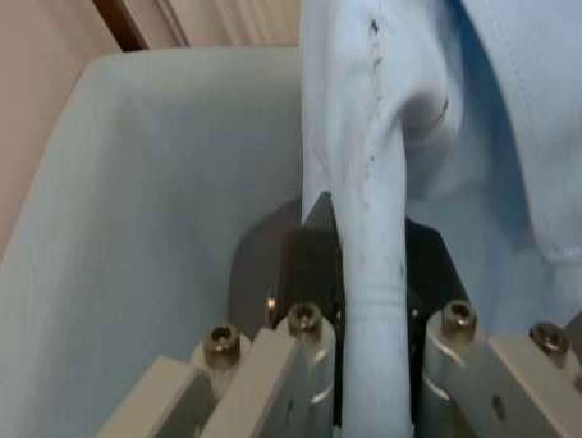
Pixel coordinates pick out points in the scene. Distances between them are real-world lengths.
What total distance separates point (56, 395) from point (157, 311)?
0.191 metres

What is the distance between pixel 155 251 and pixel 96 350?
0.561 feet

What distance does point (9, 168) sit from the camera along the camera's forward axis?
24.64 inches

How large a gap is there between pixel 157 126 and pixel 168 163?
51 millimetres

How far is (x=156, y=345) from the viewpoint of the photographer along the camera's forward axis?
2.083 ft

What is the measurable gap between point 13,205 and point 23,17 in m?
0.257

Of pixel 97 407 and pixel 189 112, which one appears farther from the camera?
pixel 189 112

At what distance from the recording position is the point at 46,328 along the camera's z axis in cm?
49.7

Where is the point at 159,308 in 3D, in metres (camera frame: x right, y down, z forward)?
(-0.205, 0.104, 0.658)

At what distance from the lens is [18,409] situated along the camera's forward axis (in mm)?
444

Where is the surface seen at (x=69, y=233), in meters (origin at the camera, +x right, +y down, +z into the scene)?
(-0.296, 0.015, 0.571)

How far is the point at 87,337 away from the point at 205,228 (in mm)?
300

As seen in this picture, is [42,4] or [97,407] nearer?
[97,407]

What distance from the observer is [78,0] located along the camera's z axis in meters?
0.843

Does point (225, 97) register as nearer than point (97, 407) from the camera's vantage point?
No

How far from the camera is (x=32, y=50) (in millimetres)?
712

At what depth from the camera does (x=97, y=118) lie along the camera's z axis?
667 mm

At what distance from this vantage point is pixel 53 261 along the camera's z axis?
0.541 m

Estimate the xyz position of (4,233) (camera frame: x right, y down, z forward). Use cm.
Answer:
(-39.7, 1.5, 59.5)

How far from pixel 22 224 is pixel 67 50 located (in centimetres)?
33.4

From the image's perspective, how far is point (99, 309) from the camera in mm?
558
